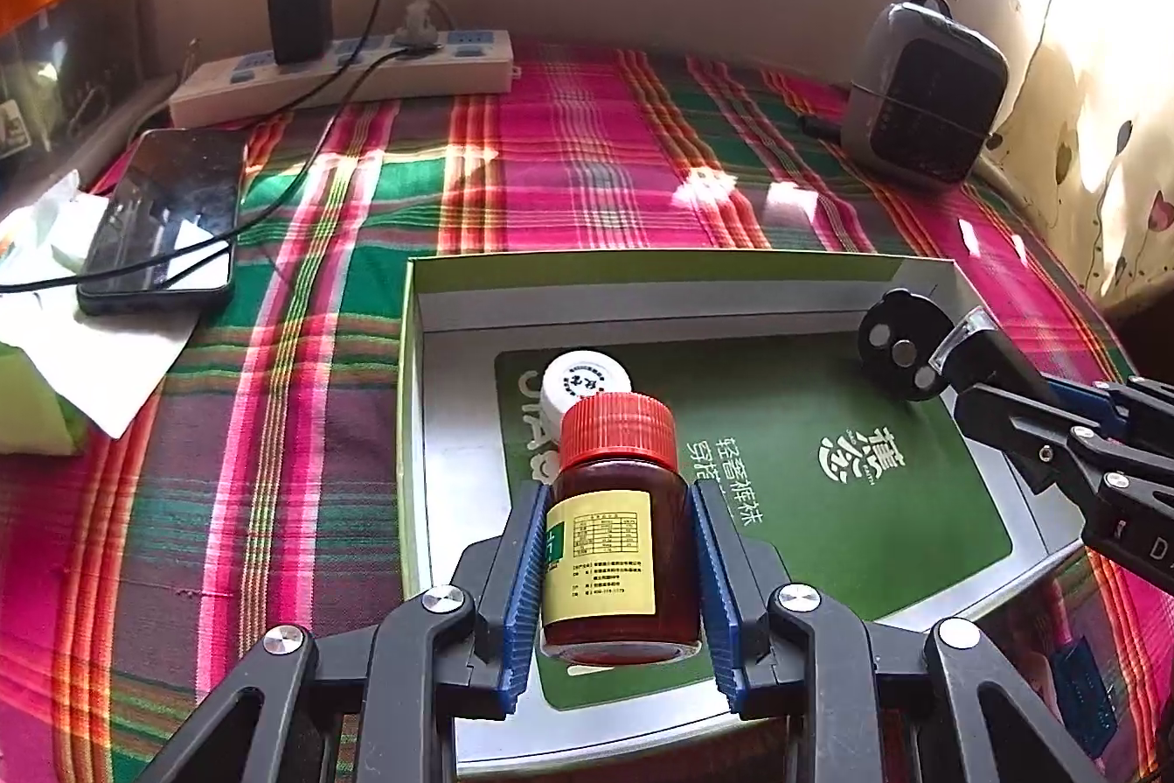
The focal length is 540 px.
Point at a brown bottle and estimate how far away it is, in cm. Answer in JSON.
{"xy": [622, 569], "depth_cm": 9.1}
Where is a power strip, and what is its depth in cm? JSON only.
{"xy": [472, 59], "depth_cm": 30.8}
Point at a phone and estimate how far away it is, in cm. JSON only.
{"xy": [176, 194], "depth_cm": 19.2}
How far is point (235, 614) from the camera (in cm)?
11.4
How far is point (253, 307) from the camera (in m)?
0.183
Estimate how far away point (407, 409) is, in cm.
13.8
